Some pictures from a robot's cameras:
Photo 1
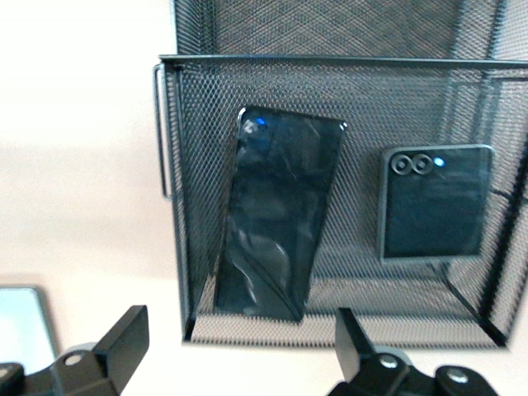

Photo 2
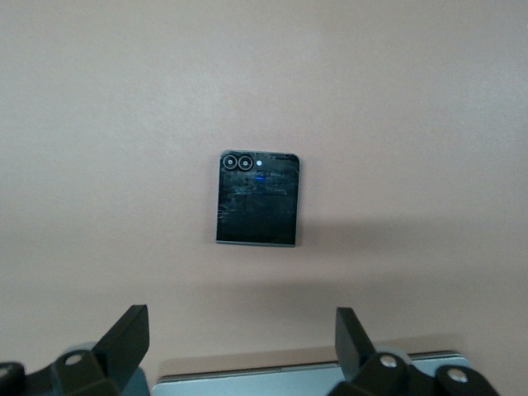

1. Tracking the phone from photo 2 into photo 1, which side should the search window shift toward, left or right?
right
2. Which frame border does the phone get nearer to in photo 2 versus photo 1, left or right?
left
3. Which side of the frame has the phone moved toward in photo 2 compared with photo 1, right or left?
left
